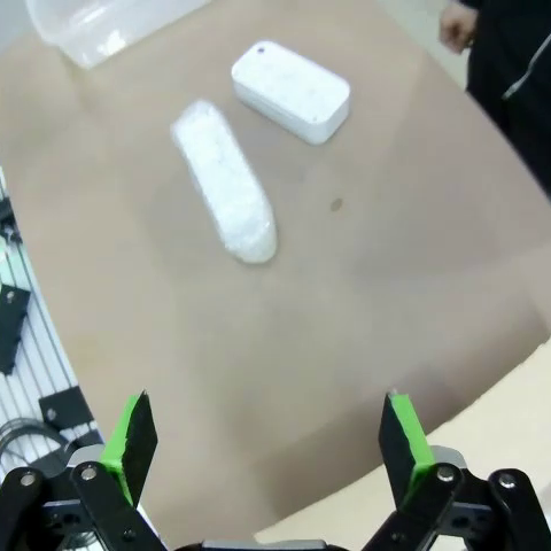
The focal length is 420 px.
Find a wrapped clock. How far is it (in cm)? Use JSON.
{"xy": [224, 198], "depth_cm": 37.9}
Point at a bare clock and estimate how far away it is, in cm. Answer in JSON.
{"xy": [292, 91], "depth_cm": 42.5}
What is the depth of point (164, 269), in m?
0.459
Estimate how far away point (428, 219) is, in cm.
42.3
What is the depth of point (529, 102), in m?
0.451
